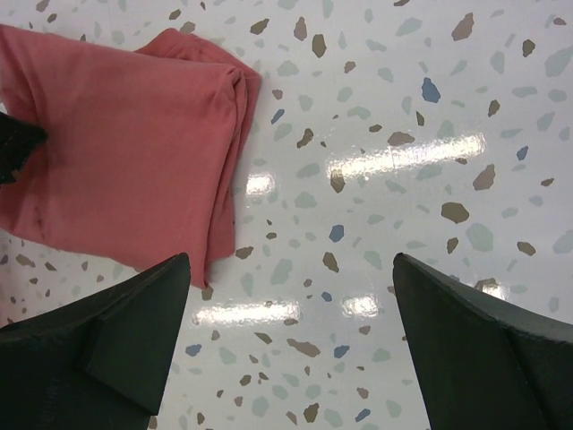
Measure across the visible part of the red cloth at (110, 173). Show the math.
True size ~ 19.6 cm
Opposite edges: (98, 254), (130, 52)
Apparent size = sqrt((130 - 98)**2 + (254 - 52)**2) = 205 px
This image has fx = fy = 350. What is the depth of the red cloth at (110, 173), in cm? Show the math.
Distance = focal length * true size / apparent size = 350 * 19.6 / 205 = 33.5 cm
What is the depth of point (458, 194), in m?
0.279
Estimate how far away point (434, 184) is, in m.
0.283
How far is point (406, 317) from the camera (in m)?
0.133
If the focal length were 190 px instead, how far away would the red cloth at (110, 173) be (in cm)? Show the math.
Distance = focal length * true size / apparent size = 190 * 19.6 / 205 = 18.2 cm
